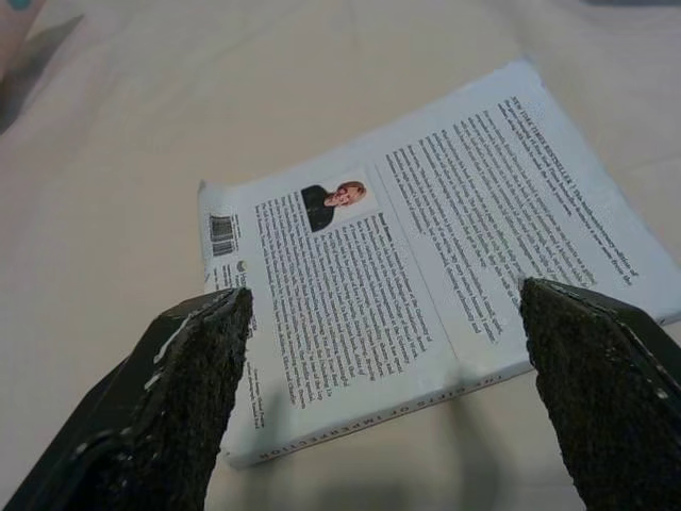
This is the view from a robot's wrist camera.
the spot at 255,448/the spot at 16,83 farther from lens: the spot at 16,83
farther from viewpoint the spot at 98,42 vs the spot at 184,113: the spot at 98,42
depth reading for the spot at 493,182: 207 mm
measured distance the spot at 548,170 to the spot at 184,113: 285 mm
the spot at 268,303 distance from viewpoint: 206 mm
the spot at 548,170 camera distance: 201 mm
